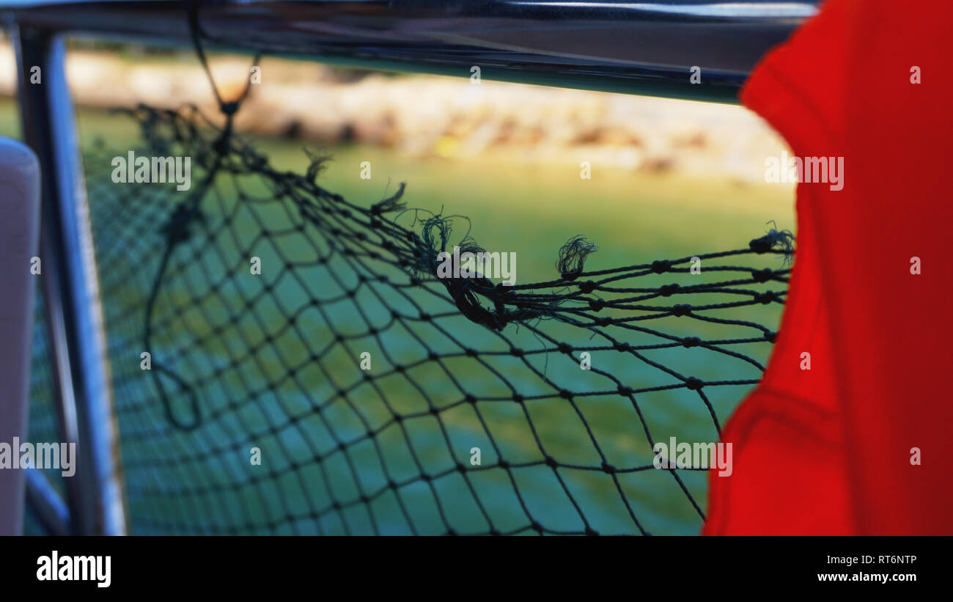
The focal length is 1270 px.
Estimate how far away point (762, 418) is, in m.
0.75
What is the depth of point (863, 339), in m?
0.74
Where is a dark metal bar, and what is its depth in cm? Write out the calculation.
Position in the image: (70, 290)
Edge pixels: (37, 31), (101, 534)
Span in the image = sqrt((101 - 37)**2 + (534 - 31)**2) = 507 px
Actual span ~ 42.0 cm
Depth = focal length * actual span / span in the image = 1270 * 42.0 / 507 = 105.2 cm
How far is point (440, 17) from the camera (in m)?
0.82
